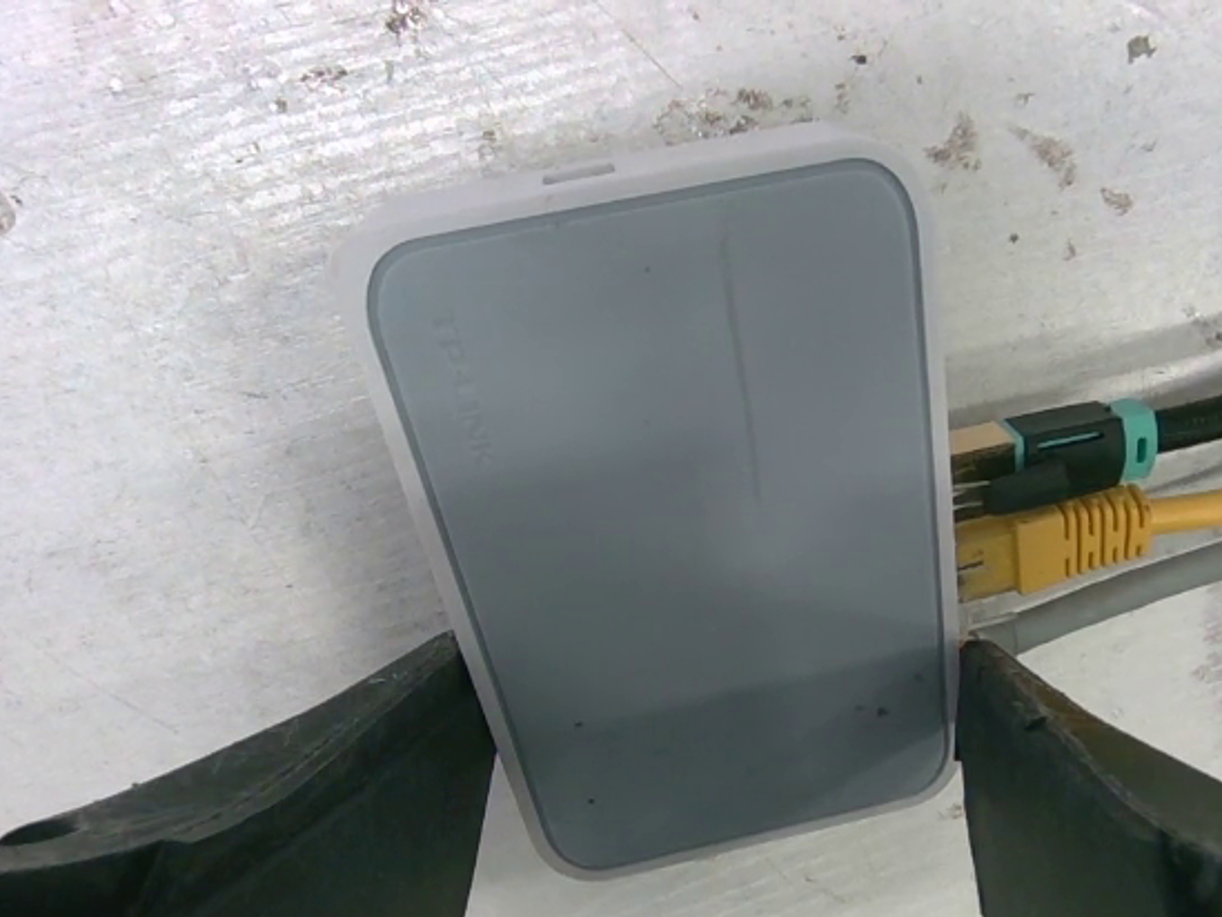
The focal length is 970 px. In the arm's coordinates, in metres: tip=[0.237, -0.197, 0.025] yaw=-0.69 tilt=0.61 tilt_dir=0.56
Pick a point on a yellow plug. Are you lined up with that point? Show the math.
Yellow plug: at (1025, 550)
Going straight down, the gripper lands at: (720, 655)
Gap right in the picture ≈ 0.045 m
Gap up in the picture ≈ 0.018 m
Picture right, in the arm's axes = (cos(yaw), sin(yaw)) = (cos(-0.69), sin(-0.69)) = (0.771, -0.637)
Picture up, in the arm's axes = (-sin(yaw), cos(yaw)) = (0.637, 0.771)
Move = gap right × picture right + gap up × picture up = 0.045 × (0.771, -0.637) + 0.018 × (0.637, 0.771) = (0.046, -0.015) m
New position = tip + move = (0.237, -0.197) + (0.046, -0.015) = (0.283, -0.212) m
Distance to move = √(0.046² + (-0.015)²) = 0.048 m
Lined up (within 0.02 m)? 0.048 ≥ 0.02, so no
